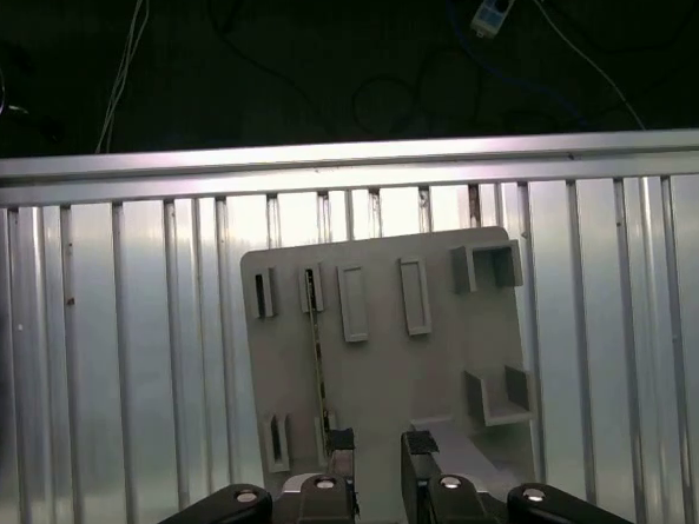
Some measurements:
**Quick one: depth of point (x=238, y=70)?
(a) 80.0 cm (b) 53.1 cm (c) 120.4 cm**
(c)

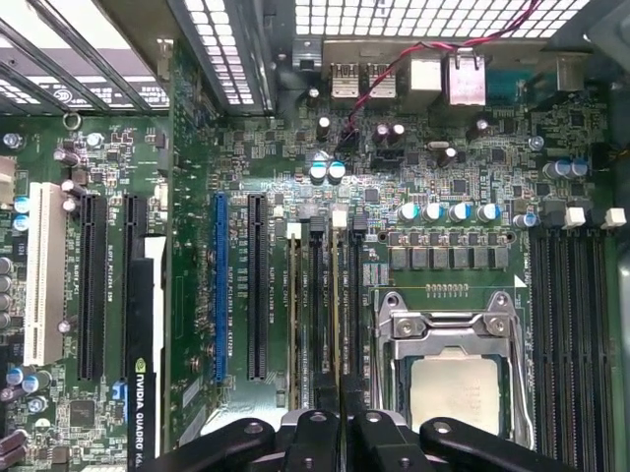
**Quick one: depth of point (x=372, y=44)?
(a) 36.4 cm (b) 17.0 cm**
(b)

